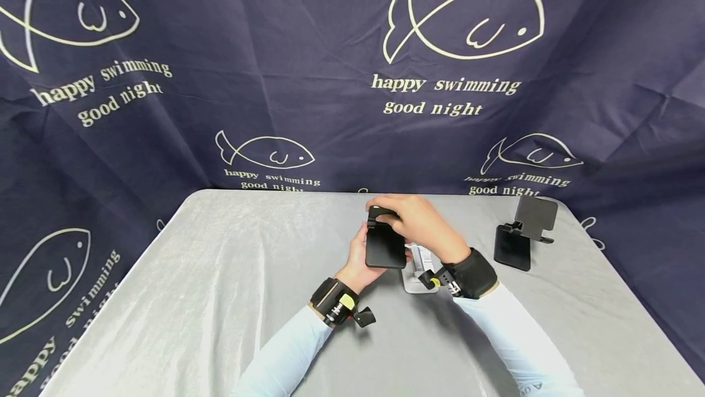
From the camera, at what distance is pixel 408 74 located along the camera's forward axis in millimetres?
443

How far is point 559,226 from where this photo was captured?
0.625 meters

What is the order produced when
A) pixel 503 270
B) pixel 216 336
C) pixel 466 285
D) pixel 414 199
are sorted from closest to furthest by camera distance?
1. pixel 466 285
2. pixel 414 199
3. pixel 216 336
4. pixel 503 270

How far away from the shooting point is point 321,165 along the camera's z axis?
0.617m

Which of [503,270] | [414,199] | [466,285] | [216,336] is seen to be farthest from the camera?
[503,270]

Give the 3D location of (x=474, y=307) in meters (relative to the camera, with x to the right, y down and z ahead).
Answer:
(0.161, 0.163, 0.348)

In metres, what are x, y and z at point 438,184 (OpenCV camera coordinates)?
(0.226, -0.043, 0.706)

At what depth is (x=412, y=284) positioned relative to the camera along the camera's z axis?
50.1cm

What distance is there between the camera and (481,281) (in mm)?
334

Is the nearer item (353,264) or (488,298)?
(488,298)

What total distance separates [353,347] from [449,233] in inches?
10.61

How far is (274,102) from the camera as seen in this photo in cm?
48.8

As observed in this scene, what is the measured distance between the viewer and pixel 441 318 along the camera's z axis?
46.6cm

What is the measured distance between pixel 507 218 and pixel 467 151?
0.763 ft

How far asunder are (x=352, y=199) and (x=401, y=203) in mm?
323

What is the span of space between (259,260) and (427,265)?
14.09 inches

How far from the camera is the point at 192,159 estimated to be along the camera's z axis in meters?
0.660

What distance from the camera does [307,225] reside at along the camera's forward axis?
624mm

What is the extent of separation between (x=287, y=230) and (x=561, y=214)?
2.263 feet

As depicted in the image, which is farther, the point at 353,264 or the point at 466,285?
the point at 353,264

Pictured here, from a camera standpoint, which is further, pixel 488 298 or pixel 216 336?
pixel 216 336

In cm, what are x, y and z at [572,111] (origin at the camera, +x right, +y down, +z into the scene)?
(44.7, -19.8, 53.1)

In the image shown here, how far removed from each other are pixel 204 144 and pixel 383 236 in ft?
1.614
